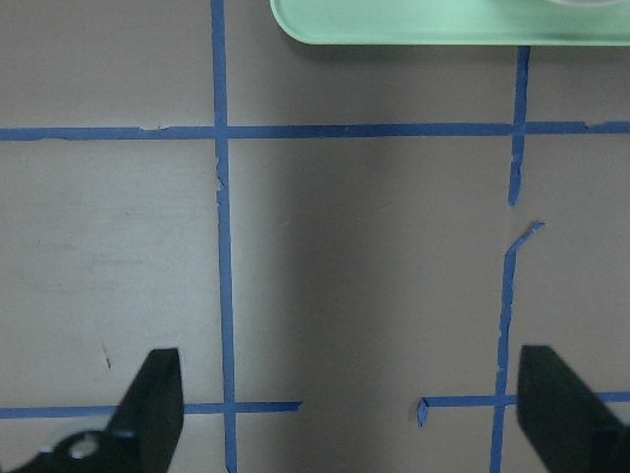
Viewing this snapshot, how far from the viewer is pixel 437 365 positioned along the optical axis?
1.620 feet

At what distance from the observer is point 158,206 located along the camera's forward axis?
449mm

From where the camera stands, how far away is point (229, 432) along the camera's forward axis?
0.50 metres

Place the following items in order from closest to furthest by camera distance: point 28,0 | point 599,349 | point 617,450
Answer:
1. point 617,450
2. point 28,0
3. point 599,349

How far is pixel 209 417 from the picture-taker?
49.4cm

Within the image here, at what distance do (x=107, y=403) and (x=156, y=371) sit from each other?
0.40 metres

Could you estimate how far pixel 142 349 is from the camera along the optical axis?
1.562ft

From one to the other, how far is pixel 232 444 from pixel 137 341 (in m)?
0.13

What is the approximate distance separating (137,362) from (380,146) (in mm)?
273

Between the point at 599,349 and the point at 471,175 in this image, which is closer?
the point at 471,175

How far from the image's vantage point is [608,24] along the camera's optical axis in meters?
0.43

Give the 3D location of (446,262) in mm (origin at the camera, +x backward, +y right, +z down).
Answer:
(-473, 110, 22)

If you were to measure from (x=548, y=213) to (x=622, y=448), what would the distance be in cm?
39.8

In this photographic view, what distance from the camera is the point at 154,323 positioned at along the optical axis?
471 mm

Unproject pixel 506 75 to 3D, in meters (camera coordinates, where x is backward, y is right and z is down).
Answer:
(-0.441, 0.151, -0.127)

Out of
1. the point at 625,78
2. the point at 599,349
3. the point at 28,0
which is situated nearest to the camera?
the point at 28,0

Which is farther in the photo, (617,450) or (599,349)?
(599,349)

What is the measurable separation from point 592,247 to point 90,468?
47.0 cm

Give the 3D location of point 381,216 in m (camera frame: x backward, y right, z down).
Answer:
(-0.462, 0.055, -0.017)

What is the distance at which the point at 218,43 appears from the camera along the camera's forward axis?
0.43 m

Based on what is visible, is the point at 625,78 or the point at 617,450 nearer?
the point at 617,450

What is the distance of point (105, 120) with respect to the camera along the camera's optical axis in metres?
0.43

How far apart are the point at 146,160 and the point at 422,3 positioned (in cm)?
24.5
